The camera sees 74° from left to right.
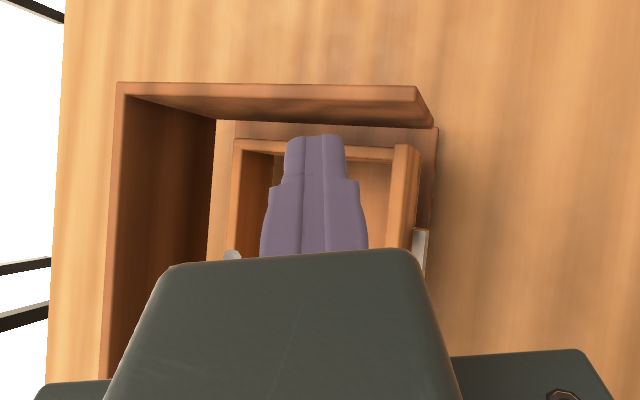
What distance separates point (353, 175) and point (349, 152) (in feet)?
0.226

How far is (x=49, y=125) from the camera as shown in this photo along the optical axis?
5.047 feet

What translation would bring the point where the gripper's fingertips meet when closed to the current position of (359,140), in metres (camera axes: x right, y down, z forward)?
(0.034, -0.031, 0.185)

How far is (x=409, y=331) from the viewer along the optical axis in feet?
0.130

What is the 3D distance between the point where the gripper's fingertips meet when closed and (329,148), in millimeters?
18

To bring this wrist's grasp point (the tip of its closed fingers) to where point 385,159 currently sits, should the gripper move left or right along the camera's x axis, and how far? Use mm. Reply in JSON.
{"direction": "right", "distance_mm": 41}

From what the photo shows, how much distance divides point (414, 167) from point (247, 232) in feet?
0.415

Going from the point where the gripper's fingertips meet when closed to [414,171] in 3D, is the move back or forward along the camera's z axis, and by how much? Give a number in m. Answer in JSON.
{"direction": "forward", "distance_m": 0.117}

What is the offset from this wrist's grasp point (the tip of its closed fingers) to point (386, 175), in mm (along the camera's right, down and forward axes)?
(52, -1, 158)

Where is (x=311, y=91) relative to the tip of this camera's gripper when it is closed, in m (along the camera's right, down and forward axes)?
(-0.003, -0.037, 0.049)

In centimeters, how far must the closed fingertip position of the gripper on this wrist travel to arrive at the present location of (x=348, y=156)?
10.2

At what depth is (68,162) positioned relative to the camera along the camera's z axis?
0.472 metres

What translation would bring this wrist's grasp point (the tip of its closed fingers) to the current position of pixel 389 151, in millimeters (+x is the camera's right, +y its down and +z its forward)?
(43, -12, 91)

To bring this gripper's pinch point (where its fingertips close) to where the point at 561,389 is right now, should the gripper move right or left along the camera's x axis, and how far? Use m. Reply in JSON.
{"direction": "right", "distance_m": 0.033}

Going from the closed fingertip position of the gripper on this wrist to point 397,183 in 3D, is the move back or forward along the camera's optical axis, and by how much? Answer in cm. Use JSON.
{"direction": "forward", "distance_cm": 8.5}

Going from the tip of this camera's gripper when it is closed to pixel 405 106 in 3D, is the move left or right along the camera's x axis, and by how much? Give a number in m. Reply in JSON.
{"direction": "right", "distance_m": 0.044}

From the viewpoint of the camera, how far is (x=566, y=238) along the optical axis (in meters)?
0.313

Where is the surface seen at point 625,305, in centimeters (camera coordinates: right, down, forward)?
(21.5, 7.4, 30.2)

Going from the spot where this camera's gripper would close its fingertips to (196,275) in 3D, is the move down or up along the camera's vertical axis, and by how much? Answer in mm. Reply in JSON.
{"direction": "down", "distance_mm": 26}
